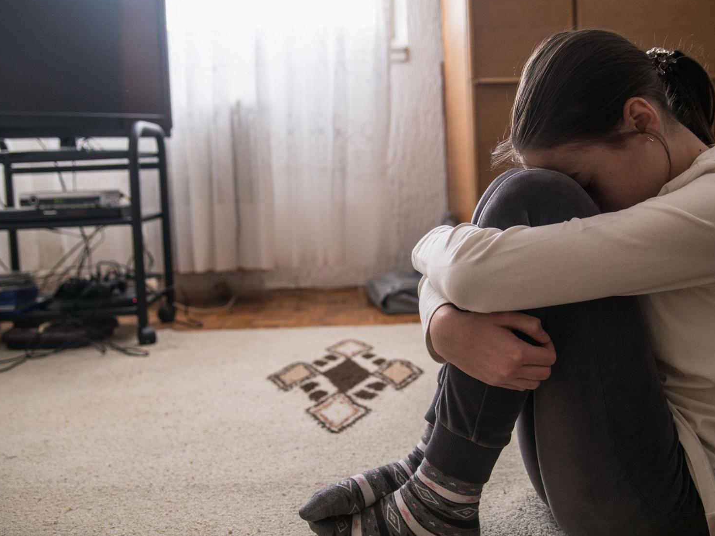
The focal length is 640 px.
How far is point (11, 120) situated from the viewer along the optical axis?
6.49 ft

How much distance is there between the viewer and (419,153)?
9.19ft

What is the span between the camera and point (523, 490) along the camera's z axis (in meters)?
1.01

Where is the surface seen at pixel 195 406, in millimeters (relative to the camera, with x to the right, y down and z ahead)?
(-369, 317, 1484)

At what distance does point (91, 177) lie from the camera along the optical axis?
9.01 feet

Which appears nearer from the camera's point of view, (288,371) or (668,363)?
(668,363)

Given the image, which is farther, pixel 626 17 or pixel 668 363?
pixel 626 17

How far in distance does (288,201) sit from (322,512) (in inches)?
79.5

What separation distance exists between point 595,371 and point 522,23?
1658 millimetres

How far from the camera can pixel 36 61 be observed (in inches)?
78.9

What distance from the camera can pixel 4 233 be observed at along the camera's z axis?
8.49 ft

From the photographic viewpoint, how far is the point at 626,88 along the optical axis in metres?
0.70

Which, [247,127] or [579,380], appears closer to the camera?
[579,380]

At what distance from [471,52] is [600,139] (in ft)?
4.76

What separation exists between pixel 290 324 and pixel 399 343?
1.70 ft

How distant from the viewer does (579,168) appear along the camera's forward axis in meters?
0.74

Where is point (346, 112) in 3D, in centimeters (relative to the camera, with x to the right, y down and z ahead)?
(-4, -64, 265)

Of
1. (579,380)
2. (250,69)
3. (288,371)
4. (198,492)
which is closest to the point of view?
(579,380)

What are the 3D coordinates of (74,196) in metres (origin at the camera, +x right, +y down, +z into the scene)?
(-0.90, -0.23, 2.09)

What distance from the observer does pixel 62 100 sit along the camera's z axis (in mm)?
2051

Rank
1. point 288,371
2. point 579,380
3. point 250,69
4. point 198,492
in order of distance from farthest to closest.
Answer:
point 250,69
point 288,371
point 198,492
point 579,380

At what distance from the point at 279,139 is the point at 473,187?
0.93 m

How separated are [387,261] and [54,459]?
182 centimetres
